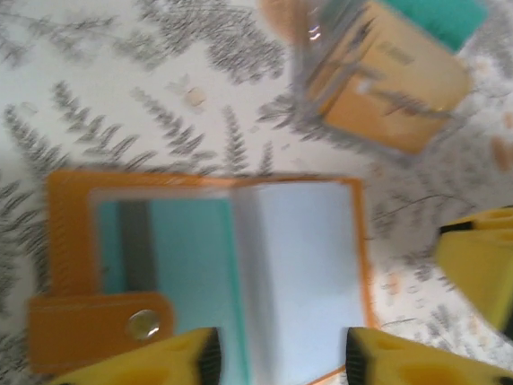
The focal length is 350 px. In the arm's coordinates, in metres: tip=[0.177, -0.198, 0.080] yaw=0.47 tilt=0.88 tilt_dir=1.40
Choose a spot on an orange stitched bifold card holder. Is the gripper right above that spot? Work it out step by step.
Orange stitched bifold card holder: at (103, 310)
Going straight down, the gripper lands at: (199, 328)
Offset right in the picture: about -0.036 m
Offset up in the picture: about 0.008 m
Picture right, in the arm's axes = (cos(yaw), sin(yaw)) = (cos(0.47), sin(0.47)) = (0.892, 0.453)
Picture up, in the arm's axes = (-sin(yaw), cos(yaw)) = (-0.453, 0.892)
Move = offset right * picture right + offset up * picture up = -0.036 * (0.892, 0.453) + 0.008 * (-0.453, 0.892) = (-0.036, -0.009) m
Goal = tip + move = (0.177, -0.198) + (-0.036, -0.009) = (0.141, -0.207) m
Length of the move = sqrt((-0.036)^2 + (-0.009)^2) = 0.037 m
Lined up (within 0.02 m)? 0.037 >= 0.02, so no
